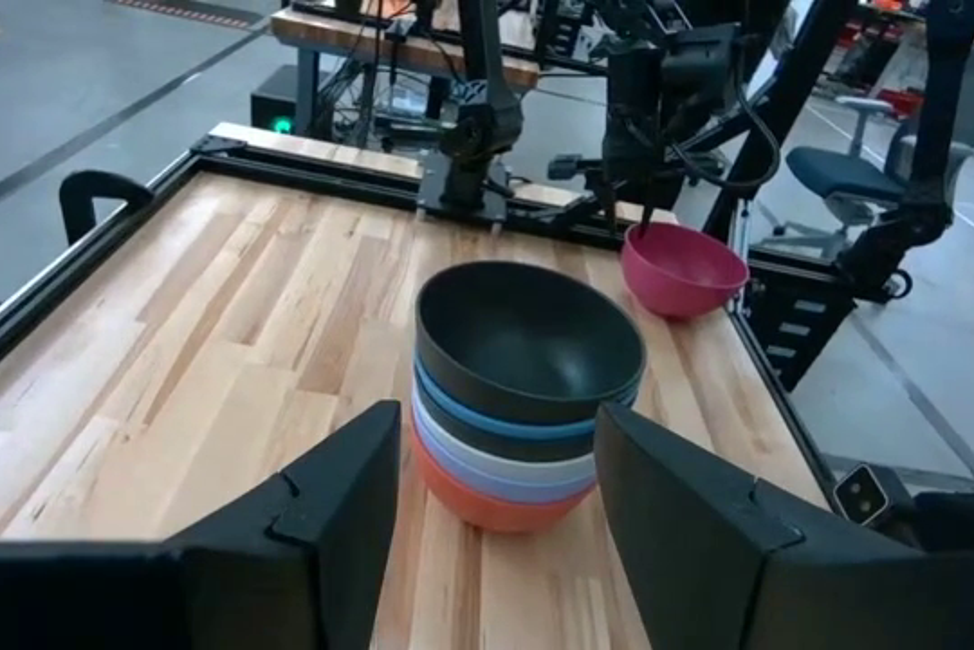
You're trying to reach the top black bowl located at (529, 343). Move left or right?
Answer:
Going by the photo, right.
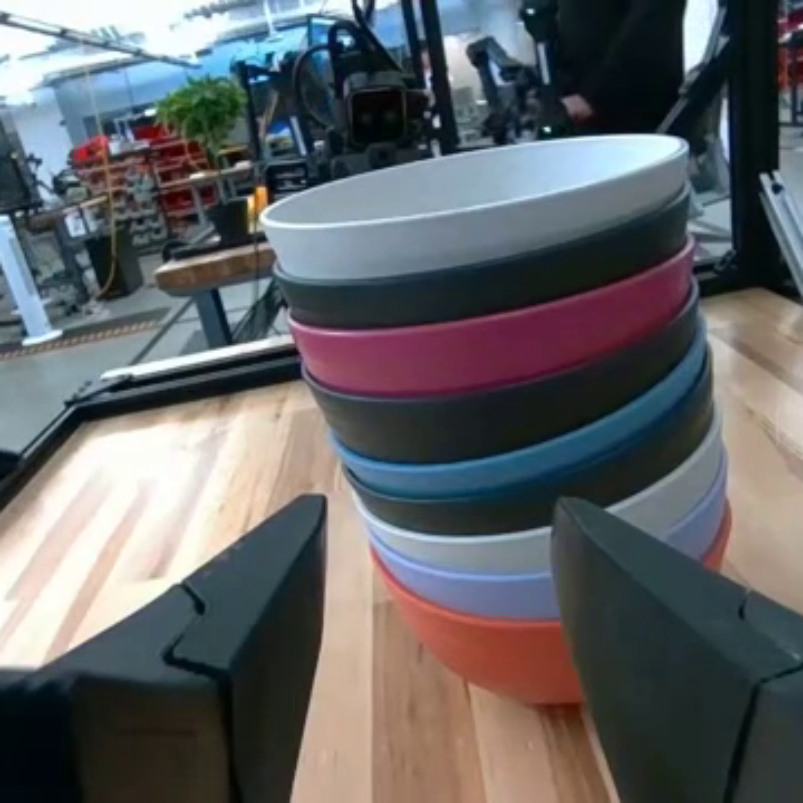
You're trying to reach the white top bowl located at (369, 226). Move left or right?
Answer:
Going by the photo, left.
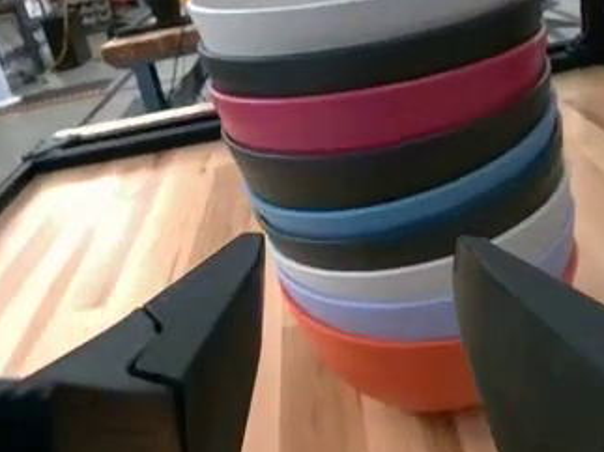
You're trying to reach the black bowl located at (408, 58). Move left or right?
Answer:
Going by the photo, right.
